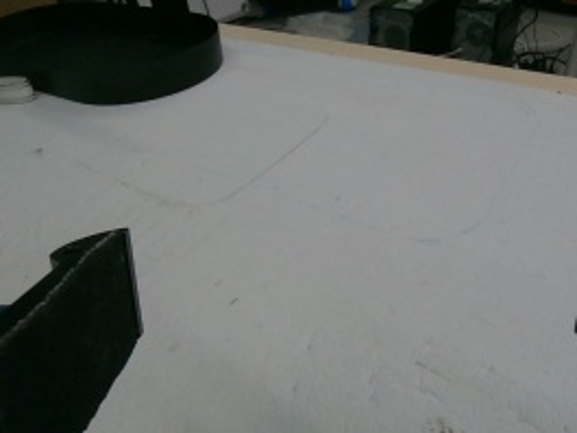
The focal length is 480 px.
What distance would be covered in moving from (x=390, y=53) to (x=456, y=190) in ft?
0.738

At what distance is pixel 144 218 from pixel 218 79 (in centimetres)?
19.7

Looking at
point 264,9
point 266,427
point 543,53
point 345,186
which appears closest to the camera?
point 266,427

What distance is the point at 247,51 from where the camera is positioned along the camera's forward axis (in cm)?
47.3

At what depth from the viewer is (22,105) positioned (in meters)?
0.420

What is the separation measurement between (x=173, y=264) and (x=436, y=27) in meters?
1.622

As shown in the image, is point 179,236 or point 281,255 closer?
point 281,255

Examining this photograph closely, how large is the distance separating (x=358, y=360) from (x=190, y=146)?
20.3cm

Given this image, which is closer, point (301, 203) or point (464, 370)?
point (464, 370)

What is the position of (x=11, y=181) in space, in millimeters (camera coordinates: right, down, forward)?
(-182, -23, 318)

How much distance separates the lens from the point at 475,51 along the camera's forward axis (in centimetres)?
159.3

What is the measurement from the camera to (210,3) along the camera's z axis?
203.0 centimetres

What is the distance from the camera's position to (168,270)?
23.3cm

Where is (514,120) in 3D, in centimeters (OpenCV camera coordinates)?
(15.3, -6.5, 31.4)

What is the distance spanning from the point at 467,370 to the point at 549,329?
0.133ft

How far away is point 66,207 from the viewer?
11.26 inches

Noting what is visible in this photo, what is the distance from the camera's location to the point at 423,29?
1547 mm

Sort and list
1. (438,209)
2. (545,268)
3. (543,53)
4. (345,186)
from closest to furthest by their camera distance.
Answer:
(545,268) → (438,209) → (345,186) → (543,53)

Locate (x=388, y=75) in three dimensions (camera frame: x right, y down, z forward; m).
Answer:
(0.084, -0.118, 0.395)

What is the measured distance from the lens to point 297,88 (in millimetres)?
392

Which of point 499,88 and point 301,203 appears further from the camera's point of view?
point 499,88

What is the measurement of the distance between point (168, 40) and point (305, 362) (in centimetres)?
42.9

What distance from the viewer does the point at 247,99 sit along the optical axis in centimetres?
38.3
